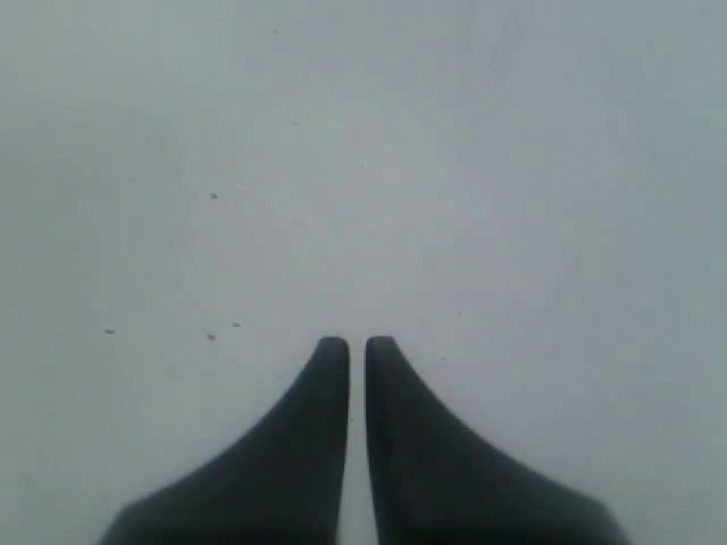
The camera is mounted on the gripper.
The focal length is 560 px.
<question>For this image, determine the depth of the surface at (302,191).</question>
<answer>Approx. 29.7 centimeters</answer>
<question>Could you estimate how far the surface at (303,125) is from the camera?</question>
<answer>Approx. 30.0 centimeters</answer>
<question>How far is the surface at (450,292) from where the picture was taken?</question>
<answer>Approx. 29.5 centimeters</answer>
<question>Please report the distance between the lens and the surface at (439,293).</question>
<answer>Approx. 29.4 centimeters</answer>
